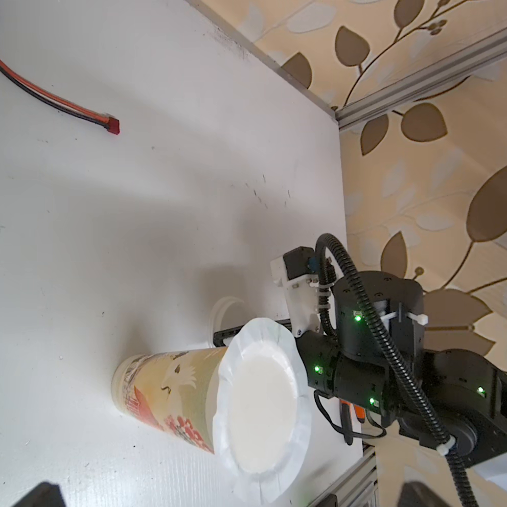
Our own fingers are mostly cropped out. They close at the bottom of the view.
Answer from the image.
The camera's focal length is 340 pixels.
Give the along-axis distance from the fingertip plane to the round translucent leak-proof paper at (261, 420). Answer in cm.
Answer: 11.7 cm.
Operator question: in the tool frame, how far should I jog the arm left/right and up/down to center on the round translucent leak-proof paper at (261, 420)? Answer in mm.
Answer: Right 21 mm, down 87 mm.
